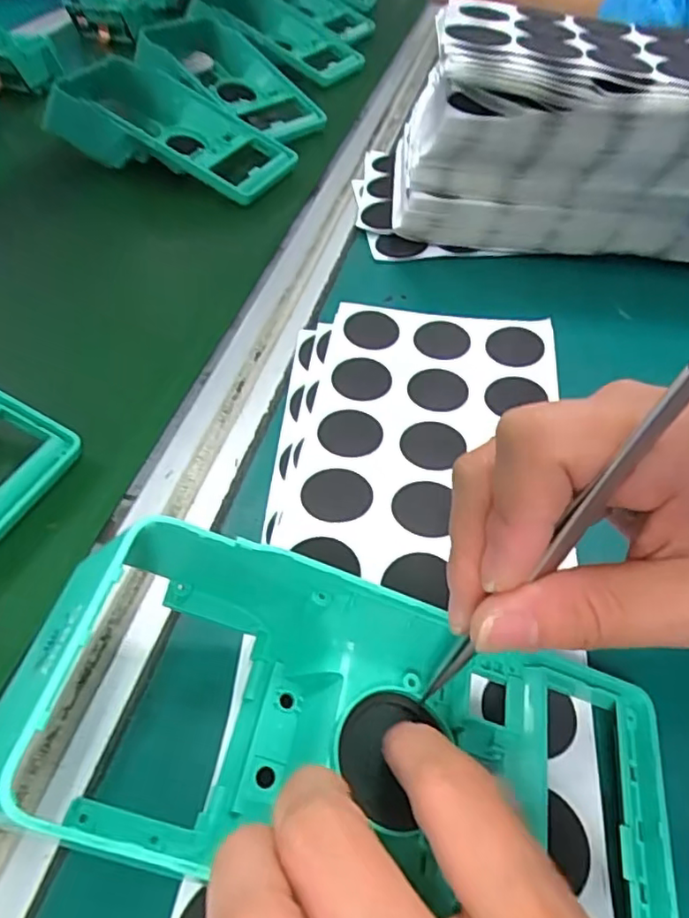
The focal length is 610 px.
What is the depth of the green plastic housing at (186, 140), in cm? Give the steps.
Edges: (51, 86), (290, 172)
Physical size ≈ 19.2 cm
Size in the image = √((290 - 51)² + (172 - 86)²) = 254 px
Depth = focal length · physical size / size in the image = 610 · 19.2 / 254 = 46.1 cm
